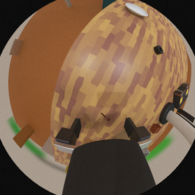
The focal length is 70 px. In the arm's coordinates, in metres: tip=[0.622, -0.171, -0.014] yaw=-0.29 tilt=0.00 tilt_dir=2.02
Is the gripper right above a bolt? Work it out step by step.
Bolt: at (105, 117)
Going straight down, the gripper lands at: (102, 111)
Gap right in the picture ≈ 0.008 m
Gap up in the picture ≈ -0.011 m
Picture right, in the arm's axes = (cos(yaw), sin(yaw)) = (cos(-0.29), sin(-0.29)) = (0.958, -0.286)
Picture up, in the arm's axes = (-sin(yaw), cos(yaw)) = (0.286, 0.958)
Move = gap right × picture right + gap up × picture up = 0.008 × (0.958, -0.286) + (-0.011) × (0.286, 0.958) = (0.005, -0.013) m
New position = tip + move = (0.622, -0.171) + (0.005, -0.013) = (0.627, -0.184) m
Length of the move = √(0.005² + (-0.013)²) = 0.014 m
Lined up (within 0.02 m)? 0.014 < 0.02, so yes
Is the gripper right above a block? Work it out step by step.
Block: at (155, 128)
Going straight down, the gripper lands at: (102, 111)
Gap right in the picture ≈ 0.188 m
Gap up in the picture ≈ -0.070 m
Picture right, in the arm's axes = (cos(yaw), sin(yaw)) = (cos(-0.29), sin(-0.29)) = (0.958, -0.286)
Picture up, in the arm's axes = (-sin(yaw), cos(yaw)) = (0.286, 0.958)
Move = gap right × picture right + gap up × picture up = 0.188 × (0.958, -0.286) + (-0.070) × (0.286, 0.958) = (0.160, -0.121) m
New position = tip + move = (0.622, -0.171) + (0.160, -0.121) = (0.782, -0.292) m
Length of the move = √(0.160² + (-0.121)²) = 0.201 m
Lined up (within 0.02 m)? 0.201 ≥ 0.02, so no
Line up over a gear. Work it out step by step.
Gear: at (156, 52)
Going straight down, the gripper lands at: (102, 111)
Gap right in the picture ≈ 0.144 m
Gap up in the picture ≈ 0.161 m
Picture right, in the arm's axes = (cos(yaw), sin(yaw)) = (cos(-0.29), sin(-0.29)) = (0.958, -0.286)
Picture up, in the arm's axes = (-sin(yaw), cos(yaw)) = (0.286, 0.958)
Move = gap right × picture right + gap up × picture up = 0.144 × (0.958, -0.286) + 0.161 × (0.286, 0.958) = (0.184, 0.113) m
New position = tip + move = (0.622, -0.171) + (0.184, 0.113) = (0.806, -0.058) m
Length of the move = √(0.184² + 0.113²) = 0.216 m
Lined up already (within 0.02 m)? 0.216 ≥ 0.02, so no
